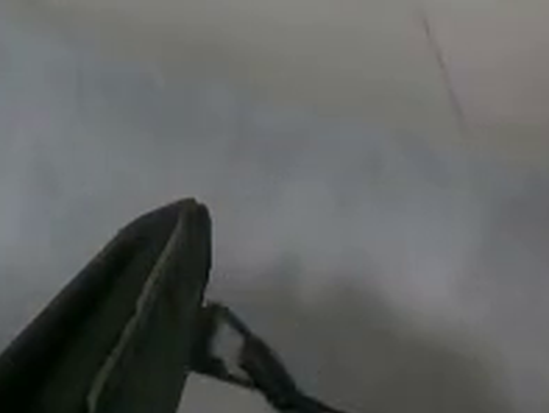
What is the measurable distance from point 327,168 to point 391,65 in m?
0.290

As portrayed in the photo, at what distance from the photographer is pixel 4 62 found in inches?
44.09

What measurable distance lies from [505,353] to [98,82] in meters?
0.537

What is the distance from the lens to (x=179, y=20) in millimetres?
753

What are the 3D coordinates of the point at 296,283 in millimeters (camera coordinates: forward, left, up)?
(899, -24, -74)

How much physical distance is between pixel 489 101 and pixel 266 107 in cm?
38.5

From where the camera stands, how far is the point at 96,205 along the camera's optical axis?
3.328 feet

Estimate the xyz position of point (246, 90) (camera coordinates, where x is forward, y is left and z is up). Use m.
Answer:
(0.835, 0.020, 0.101)

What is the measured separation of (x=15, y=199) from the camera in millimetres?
1055

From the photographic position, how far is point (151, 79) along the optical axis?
1.037m

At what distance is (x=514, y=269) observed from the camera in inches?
32.22

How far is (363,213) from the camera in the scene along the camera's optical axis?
35.26 inches

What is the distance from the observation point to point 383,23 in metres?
0.588

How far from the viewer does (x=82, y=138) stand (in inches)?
41.28

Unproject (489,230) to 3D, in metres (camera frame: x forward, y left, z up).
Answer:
(0.839, -0.199, -0.021)

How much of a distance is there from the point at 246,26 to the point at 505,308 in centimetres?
33.5
